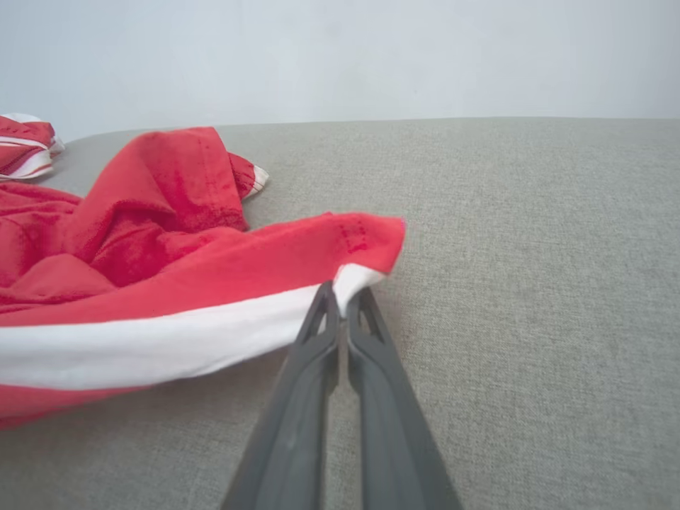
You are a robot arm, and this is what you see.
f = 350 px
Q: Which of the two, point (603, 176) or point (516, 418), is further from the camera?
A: That's point (603, 176).
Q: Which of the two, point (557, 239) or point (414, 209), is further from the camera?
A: That's point (414, 209).
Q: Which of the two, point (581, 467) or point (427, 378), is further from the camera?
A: That's point (427, 378).
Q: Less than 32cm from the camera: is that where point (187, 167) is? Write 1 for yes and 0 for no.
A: 1
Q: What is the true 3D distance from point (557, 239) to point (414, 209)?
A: Straight line: 8.7cm.
